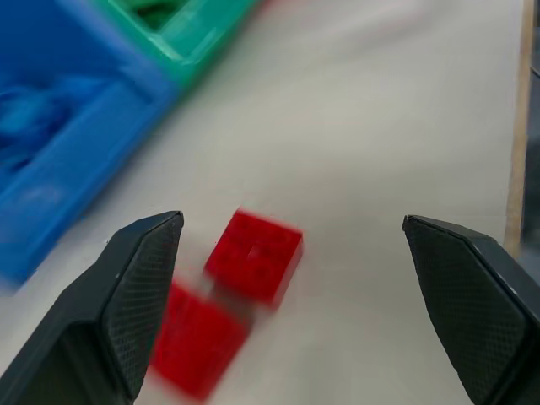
What depth would a depth sensor at the camera report for the red block at column 254, row 259 in millimetres? Leave out the unit. -> 145
Is the breadth of the red block at column 254, row 259 smaller than 80 mm? (Y/N) -> Y
